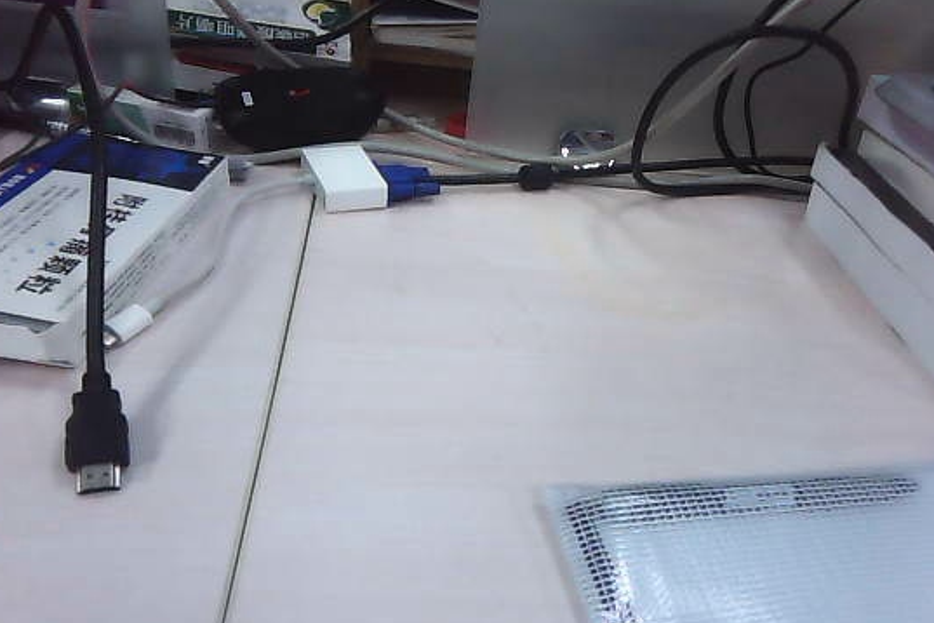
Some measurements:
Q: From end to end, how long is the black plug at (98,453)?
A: 4.1 cm
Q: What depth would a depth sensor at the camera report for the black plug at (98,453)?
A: 27.5 cm
